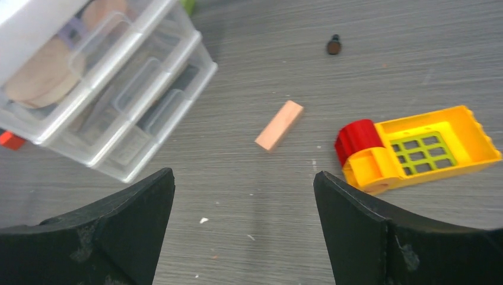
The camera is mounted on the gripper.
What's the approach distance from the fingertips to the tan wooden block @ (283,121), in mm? That'd be 156 millimetres.
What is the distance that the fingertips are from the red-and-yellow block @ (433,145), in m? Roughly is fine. The red-and-yellow block @ (433,145) is 0.25 metres away.
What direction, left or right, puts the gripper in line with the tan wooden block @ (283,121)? Right, judging by the image.
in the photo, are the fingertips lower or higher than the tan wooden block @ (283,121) In the photo, the fingertips appear lower than the tan wooden block @ (283,121).
